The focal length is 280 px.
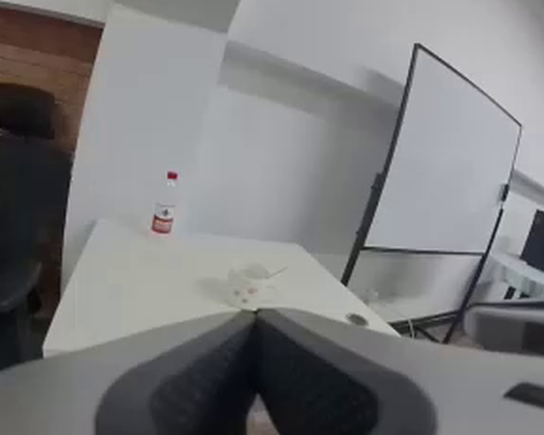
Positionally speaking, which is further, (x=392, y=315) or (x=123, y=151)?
(x=392, y=315)

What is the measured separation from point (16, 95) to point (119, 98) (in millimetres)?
413

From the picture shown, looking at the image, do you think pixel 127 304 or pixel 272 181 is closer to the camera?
pixel 127 304

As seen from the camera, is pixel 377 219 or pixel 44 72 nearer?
pixel 44 72

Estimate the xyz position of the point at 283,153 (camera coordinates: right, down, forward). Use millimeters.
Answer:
(52, -277, 1216)

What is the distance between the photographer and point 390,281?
1775mm

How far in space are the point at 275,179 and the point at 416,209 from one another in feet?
2.140

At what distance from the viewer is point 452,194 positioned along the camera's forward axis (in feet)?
4.378

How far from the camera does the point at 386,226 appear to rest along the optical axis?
1.185 meters

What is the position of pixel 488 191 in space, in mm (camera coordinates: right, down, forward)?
(1279, -117, 1496)

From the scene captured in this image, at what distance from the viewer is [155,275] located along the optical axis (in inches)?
25.97

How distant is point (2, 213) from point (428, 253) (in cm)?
180.2

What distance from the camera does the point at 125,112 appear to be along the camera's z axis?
0.766 meters

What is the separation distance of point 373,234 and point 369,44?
0.803 metres

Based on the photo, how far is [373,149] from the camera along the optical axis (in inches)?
55.67

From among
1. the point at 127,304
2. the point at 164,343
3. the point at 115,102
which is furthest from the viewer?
the point at 115,102

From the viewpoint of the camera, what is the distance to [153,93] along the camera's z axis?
781mm

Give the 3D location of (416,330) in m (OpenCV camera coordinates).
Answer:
(1.114, 0.882, 2.078)

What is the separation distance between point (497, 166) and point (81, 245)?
6.980 feet

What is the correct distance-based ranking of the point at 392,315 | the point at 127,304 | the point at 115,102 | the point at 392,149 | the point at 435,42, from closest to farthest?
the point at 127,304 < the point at 115,102 < the point at 392,149 < the point at 435,42 < the point at 392,315

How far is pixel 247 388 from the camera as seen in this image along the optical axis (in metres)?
0.106

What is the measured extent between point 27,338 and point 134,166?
0.580 m

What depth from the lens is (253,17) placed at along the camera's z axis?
83.9 centimetres
